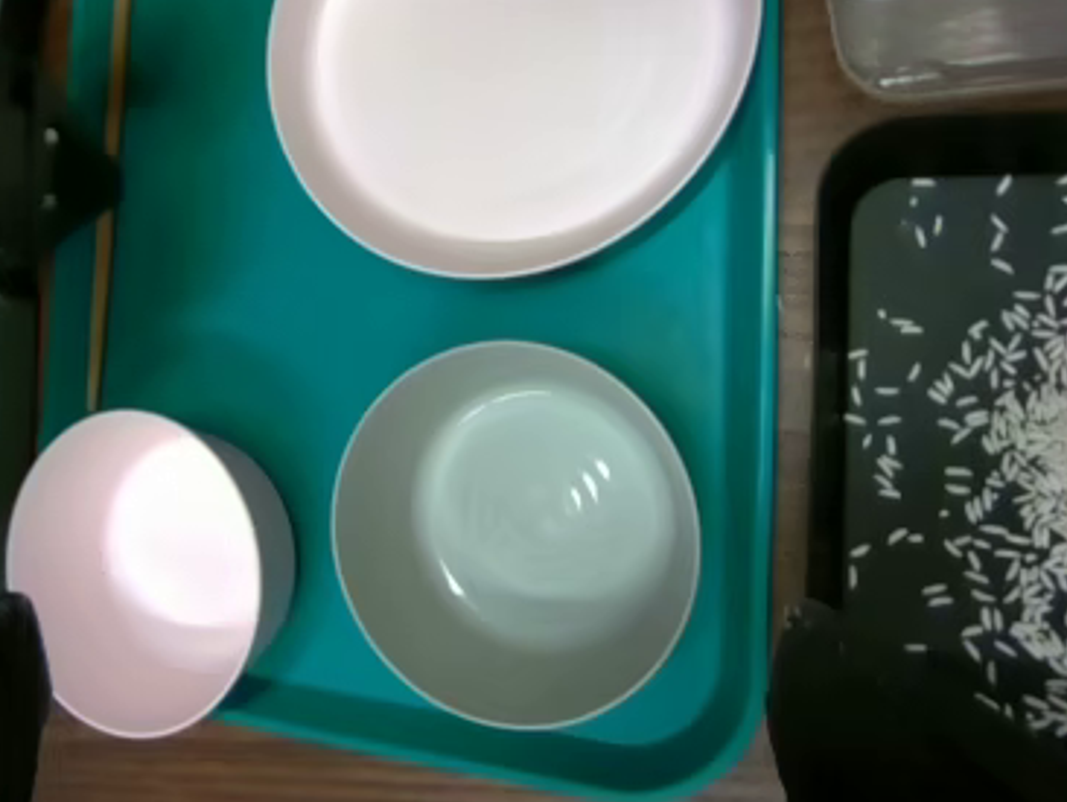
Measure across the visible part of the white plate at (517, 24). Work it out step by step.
Physical span ≈ 18.6 cm
Edges: (272, 29), (759, 29)
Span in the image = 759 - 272 = 487 px
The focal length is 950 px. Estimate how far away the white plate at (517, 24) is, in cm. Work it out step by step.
Depth = focal length × physical span / span in the image = 950 × 18.6 / 487 = 36.3 cm
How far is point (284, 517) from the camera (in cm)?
37.2
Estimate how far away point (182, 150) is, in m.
0.423
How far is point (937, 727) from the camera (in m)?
0.067
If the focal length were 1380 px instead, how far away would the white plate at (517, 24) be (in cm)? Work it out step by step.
Depth = focal length × physical span / span in the image = 1380 × 18.6 / 487 = 52.7 cm
